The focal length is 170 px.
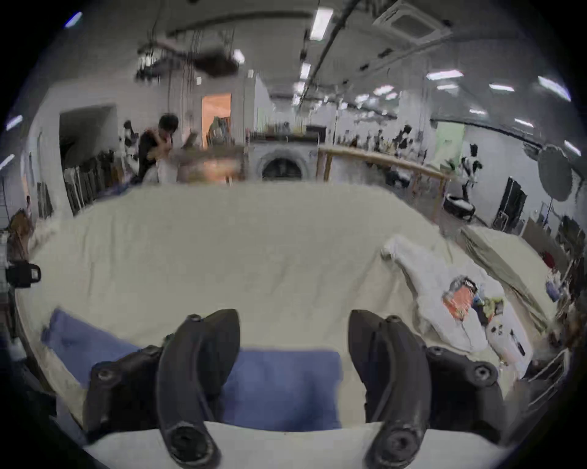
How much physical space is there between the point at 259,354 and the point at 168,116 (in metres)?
2.005

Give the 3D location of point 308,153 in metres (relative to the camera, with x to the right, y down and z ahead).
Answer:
(0.130, -0.683, 1.354)

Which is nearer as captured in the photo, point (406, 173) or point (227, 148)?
point (227, 148)

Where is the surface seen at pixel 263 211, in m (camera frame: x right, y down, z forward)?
(-0.104, -0.081, 0.594)

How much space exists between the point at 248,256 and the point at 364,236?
330 mm

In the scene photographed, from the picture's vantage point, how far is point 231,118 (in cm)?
500.1

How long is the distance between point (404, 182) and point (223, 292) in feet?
14.621

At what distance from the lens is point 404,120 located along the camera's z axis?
4.435m

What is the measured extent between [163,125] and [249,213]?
5.209 ft

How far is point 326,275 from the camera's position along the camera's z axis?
35.4 cm

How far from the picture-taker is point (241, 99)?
4.637 metres

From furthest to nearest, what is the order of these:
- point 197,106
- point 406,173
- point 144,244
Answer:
point 197,106 > point 406,173 > point 144,244

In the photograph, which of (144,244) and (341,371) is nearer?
(341,371)

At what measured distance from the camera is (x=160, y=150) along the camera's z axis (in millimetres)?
1264

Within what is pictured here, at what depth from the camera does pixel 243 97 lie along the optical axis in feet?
15.067

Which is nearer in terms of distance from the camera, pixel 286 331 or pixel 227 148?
pixel 286 331

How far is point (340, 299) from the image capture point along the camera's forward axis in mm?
303

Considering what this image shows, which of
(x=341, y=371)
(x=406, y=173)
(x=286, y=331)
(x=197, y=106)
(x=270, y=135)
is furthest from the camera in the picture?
(x=197, y=106)

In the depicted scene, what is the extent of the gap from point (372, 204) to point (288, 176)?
93.7 cm

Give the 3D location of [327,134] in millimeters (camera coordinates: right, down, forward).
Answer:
(1557, -4578, 6994)

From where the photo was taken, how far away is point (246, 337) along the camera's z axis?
237mm

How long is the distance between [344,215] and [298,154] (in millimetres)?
974

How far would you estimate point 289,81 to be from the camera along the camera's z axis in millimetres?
5729
